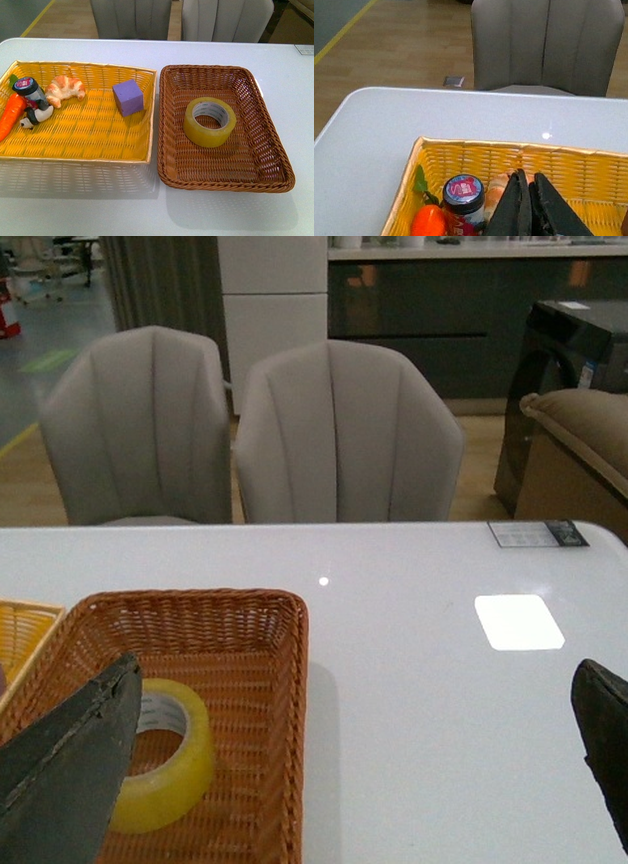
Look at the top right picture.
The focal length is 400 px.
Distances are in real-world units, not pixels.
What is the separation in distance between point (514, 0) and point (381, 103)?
0.46 m

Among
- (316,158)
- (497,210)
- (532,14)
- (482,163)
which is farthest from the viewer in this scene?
(532,14)

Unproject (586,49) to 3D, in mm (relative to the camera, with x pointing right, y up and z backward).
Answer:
(300, 178, -1007)

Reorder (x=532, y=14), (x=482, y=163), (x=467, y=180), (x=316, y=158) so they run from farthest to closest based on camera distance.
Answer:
1. (x=532, y=14)
2. (x=316, y=158)
3. (x=482, y=163)
4. (x=467, y=180)

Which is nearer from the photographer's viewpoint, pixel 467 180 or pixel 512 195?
pixel 512 195

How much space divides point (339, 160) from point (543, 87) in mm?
639

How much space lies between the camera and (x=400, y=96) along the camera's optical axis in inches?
31.90

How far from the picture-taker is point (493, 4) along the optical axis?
99.7 cm

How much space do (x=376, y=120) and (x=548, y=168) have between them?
0.35 m

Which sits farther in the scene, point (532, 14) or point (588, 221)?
point (532, 14)

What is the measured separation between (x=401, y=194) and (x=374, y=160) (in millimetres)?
197

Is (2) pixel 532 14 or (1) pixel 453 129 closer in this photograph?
(1) pixel 453 129

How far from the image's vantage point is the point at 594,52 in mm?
994

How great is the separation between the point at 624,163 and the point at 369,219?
1.143 feet

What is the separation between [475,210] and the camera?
443 millimetres

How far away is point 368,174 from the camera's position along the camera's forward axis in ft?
2.02

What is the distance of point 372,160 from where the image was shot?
0.64m

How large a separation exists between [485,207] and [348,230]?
185 mm

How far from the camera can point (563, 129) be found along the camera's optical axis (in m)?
0.71

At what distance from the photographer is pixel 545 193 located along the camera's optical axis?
8.8 centimetres

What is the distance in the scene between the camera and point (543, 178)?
0.318ft

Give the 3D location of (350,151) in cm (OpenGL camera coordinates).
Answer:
(-19.8, -5.5, -66.6)

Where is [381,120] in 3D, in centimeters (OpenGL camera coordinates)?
(-16.4, -0.3, -74.5)
